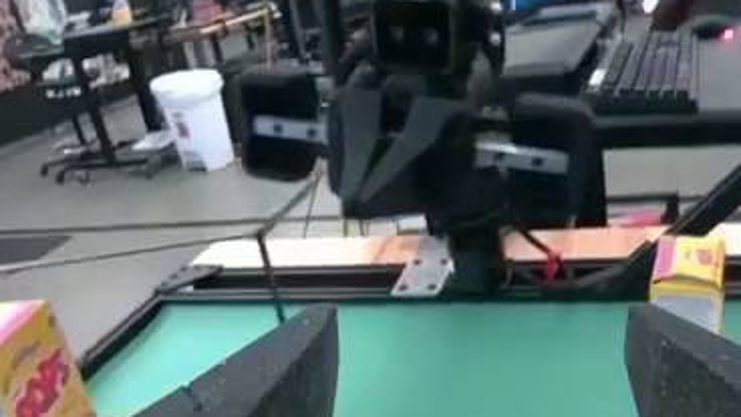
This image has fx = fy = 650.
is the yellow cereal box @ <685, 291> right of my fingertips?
Yes.
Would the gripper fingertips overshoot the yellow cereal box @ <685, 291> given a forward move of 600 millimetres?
Yes.
